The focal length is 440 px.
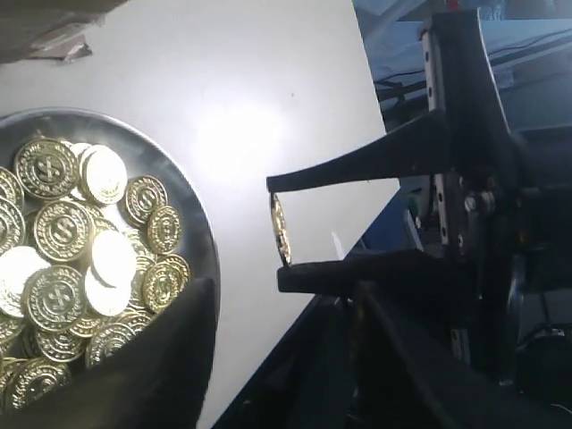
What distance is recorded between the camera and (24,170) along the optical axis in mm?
234

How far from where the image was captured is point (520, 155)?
174 millimetres

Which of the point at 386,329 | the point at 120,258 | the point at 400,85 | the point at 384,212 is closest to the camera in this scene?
the point at 386,329

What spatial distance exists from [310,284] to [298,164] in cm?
34.3

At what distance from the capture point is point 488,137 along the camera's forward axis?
0.593 feet

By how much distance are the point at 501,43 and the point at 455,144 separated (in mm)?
2267

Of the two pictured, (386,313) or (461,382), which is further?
(386,313)

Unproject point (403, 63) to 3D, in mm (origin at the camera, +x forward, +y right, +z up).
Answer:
(1988, 535, 588)

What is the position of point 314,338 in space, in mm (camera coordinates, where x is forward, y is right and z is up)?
(464, 31, -151)

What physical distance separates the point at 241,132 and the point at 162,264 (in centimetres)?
17.4

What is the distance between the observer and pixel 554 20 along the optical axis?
6.688 feet

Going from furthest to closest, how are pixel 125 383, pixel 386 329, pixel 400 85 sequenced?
pixel 400 85
pixel 386 329
pixel 125 383

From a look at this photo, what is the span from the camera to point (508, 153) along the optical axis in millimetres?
175

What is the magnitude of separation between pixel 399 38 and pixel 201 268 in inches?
76.21

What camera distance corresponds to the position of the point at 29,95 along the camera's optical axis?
0.249 metres

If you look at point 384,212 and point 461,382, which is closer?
point 461,382

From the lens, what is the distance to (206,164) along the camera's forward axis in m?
0.376

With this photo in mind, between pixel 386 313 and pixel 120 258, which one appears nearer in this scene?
pixel 386 313

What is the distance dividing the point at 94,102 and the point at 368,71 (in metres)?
0.687

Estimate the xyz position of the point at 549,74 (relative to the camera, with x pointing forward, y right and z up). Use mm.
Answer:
(2123, 1264, 573)

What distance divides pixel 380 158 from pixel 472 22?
0.225ft

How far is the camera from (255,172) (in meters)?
0.441

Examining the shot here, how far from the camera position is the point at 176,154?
1.137 ft
